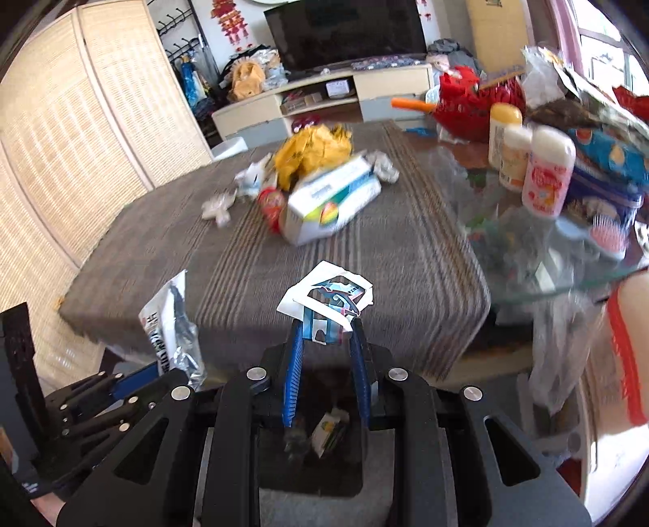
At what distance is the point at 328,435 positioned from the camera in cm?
41.1

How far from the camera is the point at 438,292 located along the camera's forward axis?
198 millimetres

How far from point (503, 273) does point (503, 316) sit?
0.256 ft

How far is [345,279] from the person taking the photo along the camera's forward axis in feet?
0.462

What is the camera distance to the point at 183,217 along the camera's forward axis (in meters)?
0.444

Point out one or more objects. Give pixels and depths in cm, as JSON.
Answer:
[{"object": "dark bin", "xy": [280, 466], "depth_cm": 37.3}, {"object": "torn white-and-blue card scrap", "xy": [328, 296], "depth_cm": 13.0}, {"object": "sachet", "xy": [170, 328], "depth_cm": 15.9}]

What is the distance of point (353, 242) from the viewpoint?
0.873 feet

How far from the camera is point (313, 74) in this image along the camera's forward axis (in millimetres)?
1382

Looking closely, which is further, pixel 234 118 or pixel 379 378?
pixel 234 118

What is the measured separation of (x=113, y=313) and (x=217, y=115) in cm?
161.3

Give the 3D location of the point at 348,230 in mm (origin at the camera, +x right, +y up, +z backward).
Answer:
(27, 42, -281)

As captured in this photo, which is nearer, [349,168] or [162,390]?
[162,390]

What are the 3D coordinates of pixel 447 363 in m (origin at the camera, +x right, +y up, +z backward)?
(0.142, -0.111, -0.247)

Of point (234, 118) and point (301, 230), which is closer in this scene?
point (301, 230)

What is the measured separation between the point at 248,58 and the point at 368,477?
2135 mm

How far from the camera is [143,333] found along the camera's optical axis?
29.6cm

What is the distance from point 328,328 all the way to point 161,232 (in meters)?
0.465

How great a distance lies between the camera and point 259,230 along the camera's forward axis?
1.080 ft
